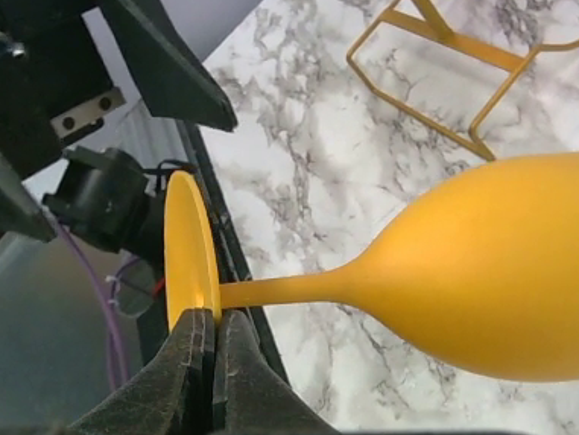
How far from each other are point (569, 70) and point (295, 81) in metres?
0.277

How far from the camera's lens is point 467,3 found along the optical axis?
52.5 cm

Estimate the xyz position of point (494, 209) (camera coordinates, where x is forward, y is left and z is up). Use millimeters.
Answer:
(158, -53, 2)

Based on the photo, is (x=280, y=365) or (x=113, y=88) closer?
(x=113, y=88)

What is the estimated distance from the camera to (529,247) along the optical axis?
0.499 feet

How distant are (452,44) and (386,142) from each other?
3.80 inches

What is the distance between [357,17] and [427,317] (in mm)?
512

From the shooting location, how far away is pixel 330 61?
611 millimetres

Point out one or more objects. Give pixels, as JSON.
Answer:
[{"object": "orange wine glass", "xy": [556, 269]}]

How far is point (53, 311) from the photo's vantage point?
29.46 inches

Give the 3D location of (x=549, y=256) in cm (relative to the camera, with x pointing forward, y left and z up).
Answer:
(15.2, -6.4, -1.0)

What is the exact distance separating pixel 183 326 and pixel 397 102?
431mm

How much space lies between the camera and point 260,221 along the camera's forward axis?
57.3cm

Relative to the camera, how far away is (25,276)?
849mm

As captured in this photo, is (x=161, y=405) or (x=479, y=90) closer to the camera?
(x=161, y=405)

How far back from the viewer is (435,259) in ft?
0.507

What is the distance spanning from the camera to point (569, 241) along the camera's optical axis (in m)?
0.153

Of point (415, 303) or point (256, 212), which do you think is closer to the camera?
point (415, 303)
